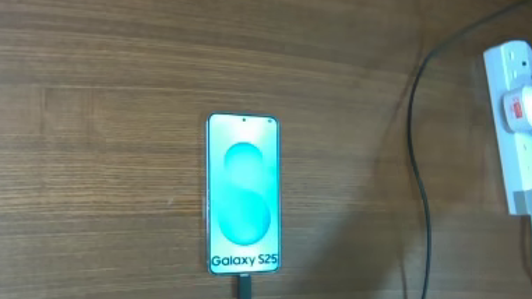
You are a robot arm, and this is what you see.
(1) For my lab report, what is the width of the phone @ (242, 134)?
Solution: 7.0 centimeters, roughly.
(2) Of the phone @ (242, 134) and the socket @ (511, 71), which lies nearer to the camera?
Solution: The phone is the nearer one.
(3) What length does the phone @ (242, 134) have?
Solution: 14.5 centimeters end to end.
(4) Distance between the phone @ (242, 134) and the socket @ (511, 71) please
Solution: They're about 34.5 centimeters apart.
